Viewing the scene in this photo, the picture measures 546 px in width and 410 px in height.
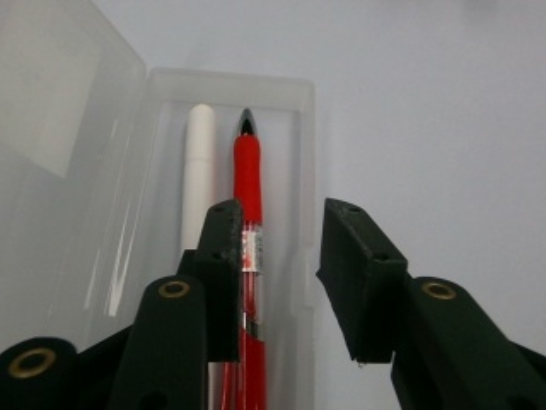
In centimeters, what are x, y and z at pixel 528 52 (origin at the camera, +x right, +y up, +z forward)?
(13.8, 8.3, 20.7)

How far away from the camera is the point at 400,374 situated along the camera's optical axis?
7.5 cm

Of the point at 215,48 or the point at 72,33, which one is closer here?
the point at 72,33

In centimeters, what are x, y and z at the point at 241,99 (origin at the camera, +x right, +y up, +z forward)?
(-1.5, 4.9, 17.4)

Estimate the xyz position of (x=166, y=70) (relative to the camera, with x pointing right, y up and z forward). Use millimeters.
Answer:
(-48, 60, 164)

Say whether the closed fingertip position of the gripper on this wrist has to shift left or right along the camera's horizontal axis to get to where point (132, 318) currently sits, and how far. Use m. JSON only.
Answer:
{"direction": "left", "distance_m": 0.056}

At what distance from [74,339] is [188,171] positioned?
2.99 inches

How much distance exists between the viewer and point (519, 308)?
0.15 metres

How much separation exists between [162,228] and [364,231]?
9.3cm

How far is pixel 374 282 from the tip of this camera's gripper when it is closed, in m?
0.04

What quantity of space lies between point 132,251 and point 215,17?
0.439ft

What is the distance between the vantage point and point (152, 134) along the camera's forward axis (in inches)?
6.56

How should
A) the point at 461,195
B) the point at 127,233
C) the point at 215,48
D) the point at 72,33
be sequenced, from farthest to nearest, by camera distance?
the point at 215,48
the point at 461,195
the point at 127,233
the point at 72,33

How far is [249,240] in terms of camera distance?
5.57 inches

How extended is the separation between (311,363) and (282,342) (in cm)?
1.3

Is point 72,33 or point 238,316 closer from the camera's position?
point 238,316

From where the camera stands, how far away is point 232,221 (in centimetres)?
9.1

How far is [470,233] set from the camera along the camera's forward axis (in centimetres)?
16.3

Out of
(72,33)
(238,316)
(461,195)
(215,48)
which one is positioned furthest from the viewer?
(215,48)

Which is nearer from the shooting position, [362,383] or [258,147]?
[362,383]

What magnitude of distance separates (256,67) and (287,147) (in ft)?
0.16

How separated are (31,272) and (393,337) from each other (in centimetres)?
11.0

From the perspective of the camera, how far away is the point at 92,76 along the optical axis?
0.13 m

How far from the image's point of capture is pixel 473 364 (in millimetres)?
55

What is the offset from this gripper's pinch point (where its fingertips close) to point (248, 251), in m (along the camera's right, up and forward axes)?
(-0.012, -0.010, 0.026)

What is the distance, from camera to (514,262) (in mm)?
160

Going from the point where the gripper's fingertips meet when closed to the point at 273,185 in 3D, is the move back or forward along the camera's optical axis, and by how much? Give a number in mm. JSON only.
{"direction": "forward", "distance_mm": 49}
